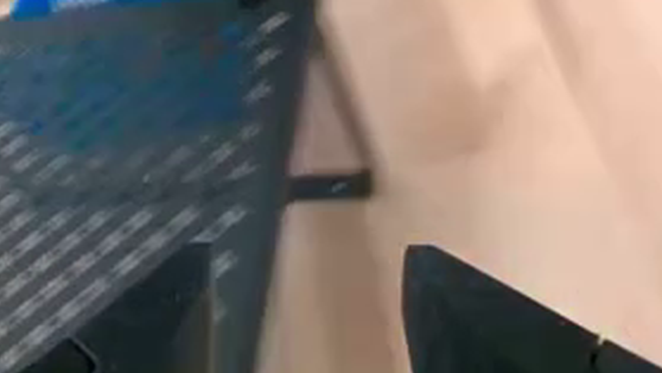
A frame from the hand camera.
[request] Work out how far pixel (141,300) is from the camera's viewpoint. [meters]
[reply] 0.085 m
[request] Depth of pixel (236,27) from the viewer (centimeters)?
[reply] 27.4 cm
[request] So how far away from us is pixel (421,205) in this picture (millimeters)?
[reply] 380 mm
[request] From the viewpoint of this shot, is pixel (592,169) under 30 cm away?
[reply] no
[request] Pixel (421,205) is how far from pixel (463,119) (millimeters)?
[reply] 54 mm
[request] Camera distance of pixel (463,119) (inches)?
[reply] 15.8 in
